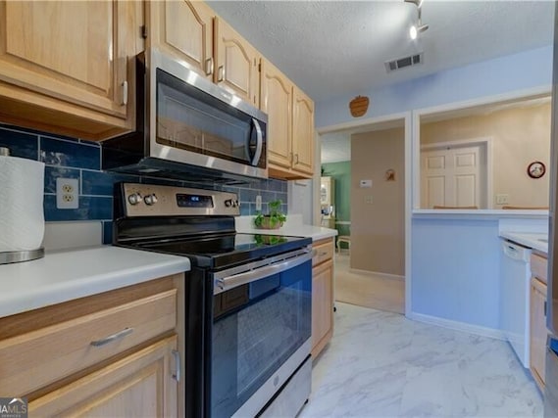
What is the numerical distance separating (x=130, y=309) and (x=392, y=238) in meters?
4.16

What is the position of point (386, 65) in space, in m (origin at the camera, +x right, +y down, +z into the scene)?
(0.94, -1.26, 2.33)

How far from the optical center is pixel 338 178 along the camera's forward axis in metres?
7.51

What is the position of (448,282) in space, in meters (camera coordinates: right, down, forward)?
(1.56, 0.67, 2.45)

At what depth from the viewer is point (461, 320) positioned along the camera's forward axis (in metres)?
2.37

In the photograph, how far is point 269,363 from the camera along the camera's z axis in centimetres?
116

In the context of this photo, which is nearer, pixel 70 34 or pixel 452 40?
pixel 70 34

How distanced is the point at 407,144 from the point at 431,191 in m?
1.84

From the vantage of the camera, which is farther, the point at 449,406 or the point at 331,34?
the point at 331,34

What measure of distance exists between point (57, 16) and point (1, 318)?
33.8 inches

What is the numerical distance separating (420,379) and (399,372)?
120mm

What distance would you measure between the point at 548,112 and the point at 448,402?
3.85 metres

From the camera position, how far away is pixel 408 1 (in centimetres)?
153

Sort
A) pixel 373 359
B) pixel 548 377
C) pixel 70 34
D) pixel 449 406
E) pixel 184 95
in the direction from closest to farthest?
pixel 548 377
pixel 70 34
pixel 184 95
pixel 449 406
pixel 373 359

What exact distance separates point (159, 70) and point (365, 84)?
2.31 m

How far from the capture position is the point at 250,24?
6.03 ft

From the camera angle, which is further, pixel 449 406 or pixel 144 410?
pixel 449 406

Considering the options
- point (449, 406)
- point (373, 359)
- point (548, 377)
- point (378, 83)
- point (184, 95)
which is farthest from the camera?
point (378, 83)

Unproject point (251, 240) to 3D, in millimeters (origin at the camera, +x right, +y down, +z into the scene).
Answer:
(-142, 164, 1399)

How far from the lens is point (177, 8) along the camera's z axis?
1.13 m

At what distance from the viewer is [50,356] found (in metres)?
0.57

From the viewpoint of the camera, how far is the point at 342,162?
290 inches

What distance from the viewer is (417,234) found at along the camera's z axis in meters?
2.59
